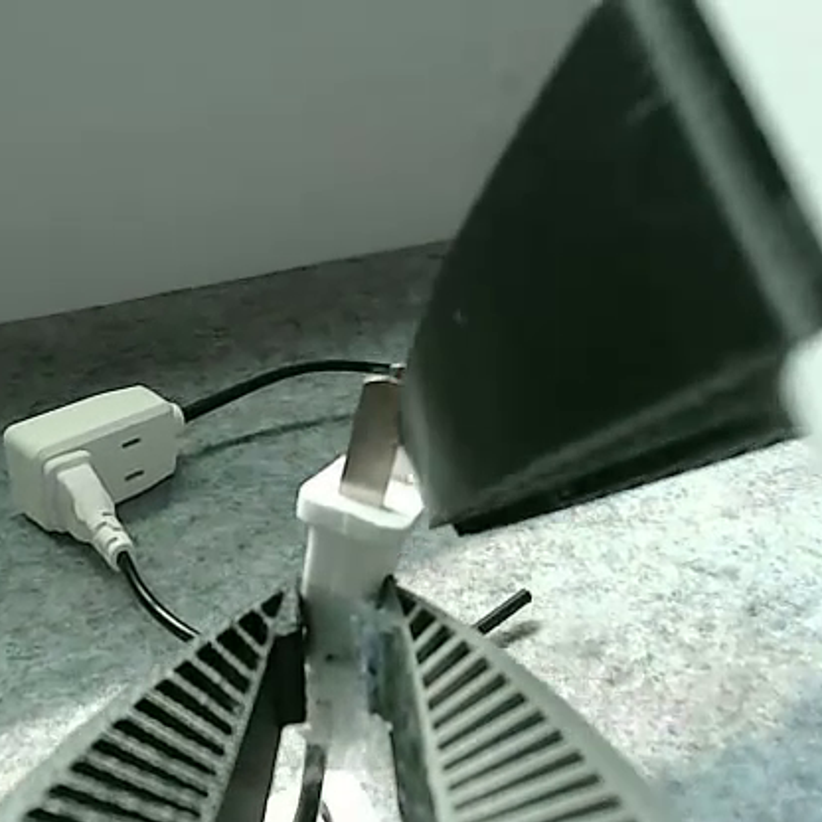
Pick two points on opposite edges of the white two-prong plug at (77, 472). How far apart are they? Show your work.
True span ≈ 5.0 cm
Edges: (45, 529), (125, 388)
Apparent span = √((125 - 45)² + (529 - 388)²) = 162 px
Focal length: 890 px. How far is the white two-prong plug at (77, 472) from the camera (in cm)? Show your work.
Distance from the camera = focal length · true span / apparent span = 890 · 5.0 / 162 = 27.5 cm
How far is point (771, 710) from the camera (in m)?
0.214
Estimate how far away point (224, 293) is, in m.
0.413
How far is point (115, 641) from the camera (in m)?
0.226
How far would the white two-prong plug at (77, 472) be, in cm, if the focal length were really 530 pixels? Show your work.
Distance from the camera = focal length · true span / apparent span = 530 · 5.0 / 162 = 16.4 cm
